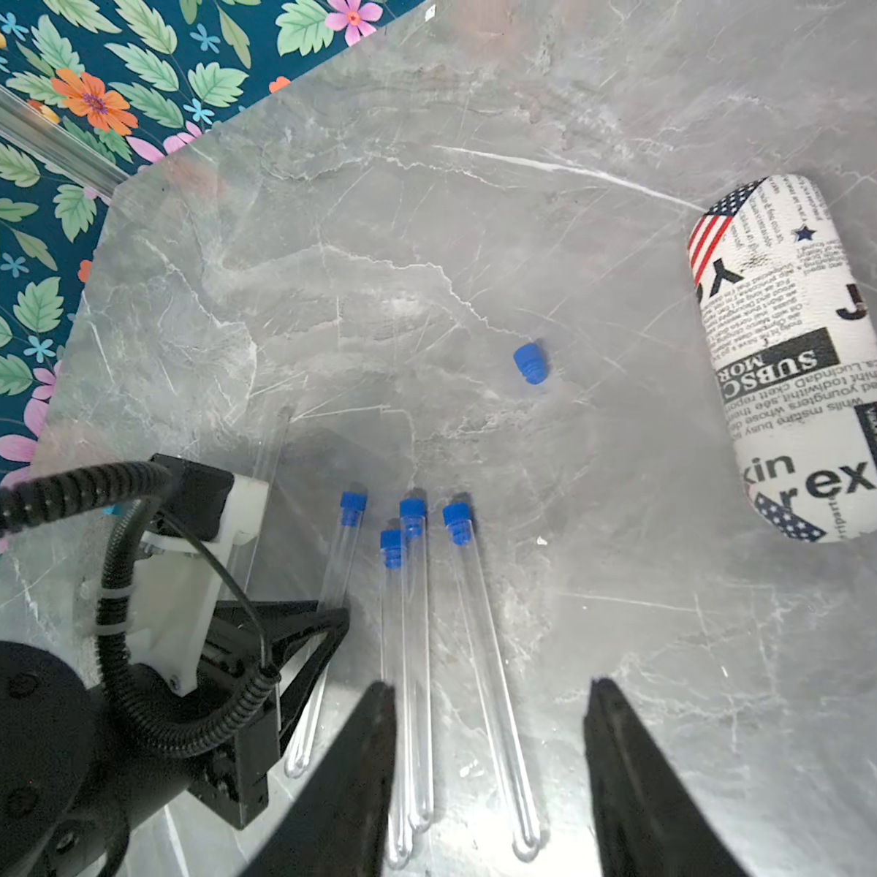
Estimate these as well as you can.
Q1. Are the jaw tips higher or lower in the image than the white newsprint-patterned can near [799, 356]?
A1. The jaw tips are lower in the image.

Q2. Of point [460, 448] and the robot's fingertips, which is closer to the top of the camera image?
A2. Point [460, 448] is nearer the top of the camera image than the robot's fingertips.

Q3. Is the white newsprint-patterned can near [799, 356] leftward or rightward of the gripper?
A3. Going by the photo, right.

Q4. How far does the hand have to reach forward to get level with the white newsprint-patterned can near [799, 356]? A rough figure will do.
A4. I'd say 13 centimetres.

